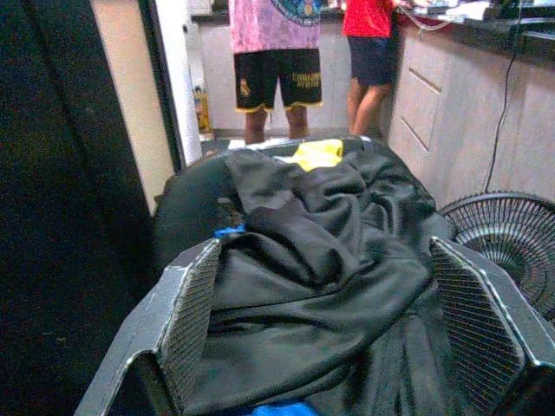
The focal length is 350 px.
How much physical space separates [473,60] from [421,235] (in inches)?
37.24

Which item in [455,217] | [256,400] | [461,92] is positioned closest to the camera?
[256,400]

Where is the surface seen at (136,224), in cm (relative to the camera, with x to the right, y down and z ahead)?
(-19.2, 2.3, 46.8)

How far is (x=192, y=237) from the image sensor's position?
0.49 meters

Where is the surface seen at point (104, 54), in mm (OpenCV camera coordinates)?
(-200, -173, 397)

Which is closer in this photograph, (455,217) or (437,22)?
(455,217)

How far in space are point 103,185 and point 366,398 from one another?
346 millimetres

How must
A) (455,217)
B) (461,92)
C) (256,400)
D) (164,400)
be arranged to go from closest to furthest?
(164,400) → (256,400) → (455,217) → (461,92)

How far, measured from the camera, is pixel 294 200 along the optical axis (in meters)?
0.31

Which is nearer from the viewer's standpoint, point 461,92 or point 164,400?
point 164,400

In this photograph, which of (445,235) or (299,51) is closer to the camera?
(445,235)

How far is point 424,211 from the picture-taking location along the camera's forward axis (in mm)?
334

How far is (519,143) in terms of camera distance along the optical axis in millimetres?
819

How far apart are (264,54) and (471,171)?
759 millimetres

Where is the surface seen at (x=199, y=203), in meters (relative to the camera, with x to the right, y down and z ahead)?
(-0.113, -0.005, 0.485)

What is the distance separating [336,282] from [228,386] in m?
0.09

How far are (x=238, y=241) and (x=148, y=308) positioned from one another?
0.18 m

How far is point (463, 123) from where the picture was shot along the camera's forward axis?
1071 millimetres

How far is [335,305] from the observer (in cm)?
22.3

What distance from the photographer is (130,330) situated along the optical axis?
72 millimetres

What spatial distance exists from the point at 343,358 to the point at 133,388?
0.543 feet

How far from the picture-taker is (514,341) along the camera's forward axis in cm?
6.9

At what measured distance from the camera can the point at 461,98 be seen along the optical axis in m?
1.08
